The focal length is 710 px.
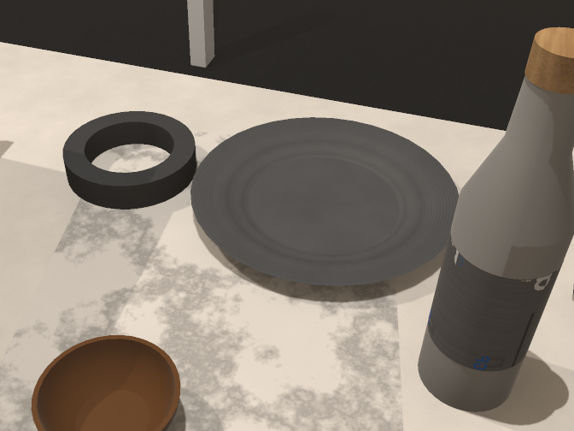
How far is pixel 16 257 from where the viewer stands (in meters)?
0.526

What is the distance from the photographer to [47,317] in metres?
0.483

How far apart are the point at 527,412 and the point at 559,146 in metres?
0.189

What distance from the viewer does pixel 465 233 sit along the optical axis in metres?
0.370

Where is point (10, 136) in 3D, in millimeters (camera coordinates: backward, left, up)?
(-648, 256, 73)

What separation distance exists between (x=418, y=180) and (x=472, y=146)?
93 mm

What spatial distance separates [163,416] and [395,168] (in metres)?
0.305

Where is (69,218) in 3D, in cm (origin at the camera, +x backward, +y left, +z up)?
(-56.3, 17.4, -0.2)

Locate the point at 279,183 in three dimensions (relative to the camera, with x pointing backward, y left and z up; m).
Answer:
(-0.601, 0.006, 0.027)

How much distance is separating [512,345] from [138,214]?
307 millimetres

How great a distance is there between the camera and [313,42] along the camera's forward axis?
2.272m

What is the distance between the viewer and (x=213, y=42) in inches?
83.91

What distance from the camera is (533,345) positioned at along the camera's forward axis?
18.98 inches

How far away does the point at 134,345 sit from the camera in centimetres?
43.2

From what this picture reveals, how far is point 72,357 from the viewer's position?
42.5 centimetres

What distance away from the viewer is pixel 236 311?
1.621 feet
